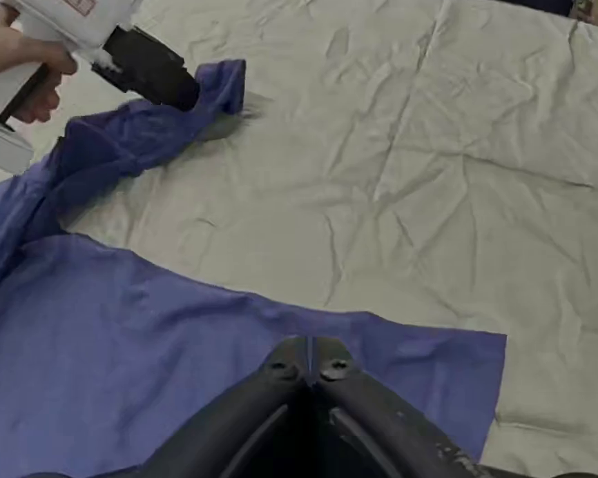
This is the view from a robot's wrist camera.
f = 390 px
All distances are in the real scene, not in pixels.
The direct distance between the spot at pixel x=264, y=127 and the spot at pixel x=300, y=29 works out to 0.251 m.
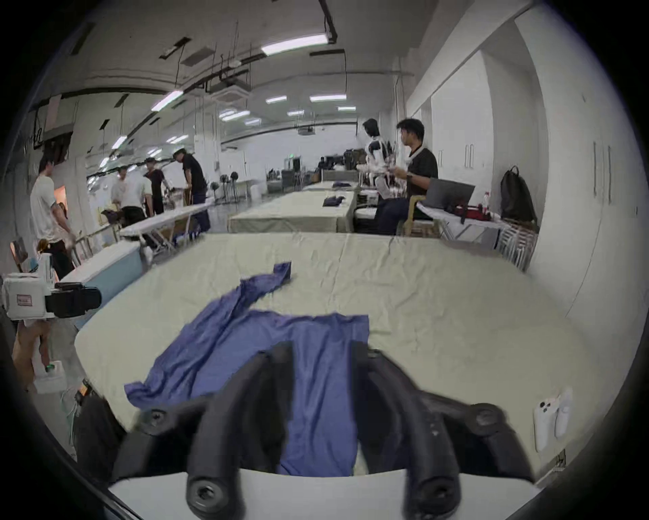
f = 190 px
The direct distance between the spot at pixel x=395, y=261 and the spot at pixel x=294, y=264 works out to 0.430 m.
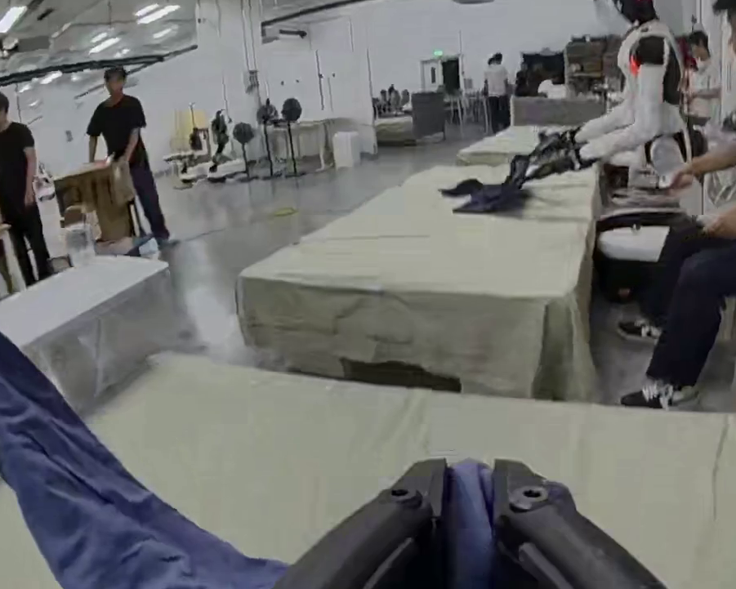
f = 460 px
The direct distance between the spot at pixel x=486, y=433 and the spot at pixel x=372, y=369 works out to 0.787 m.
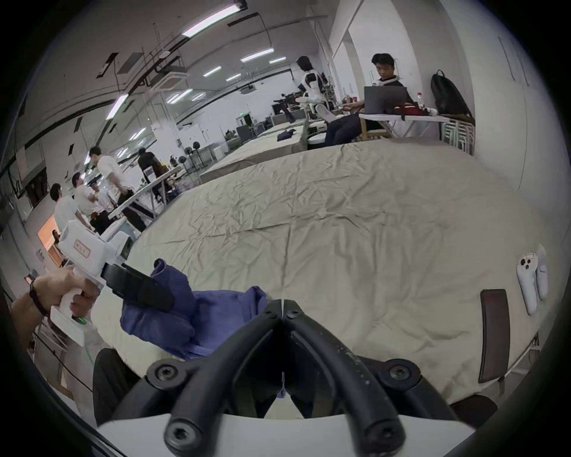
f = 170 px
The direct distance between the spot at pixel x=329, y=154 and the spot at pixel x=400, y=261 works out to 0.703 m.
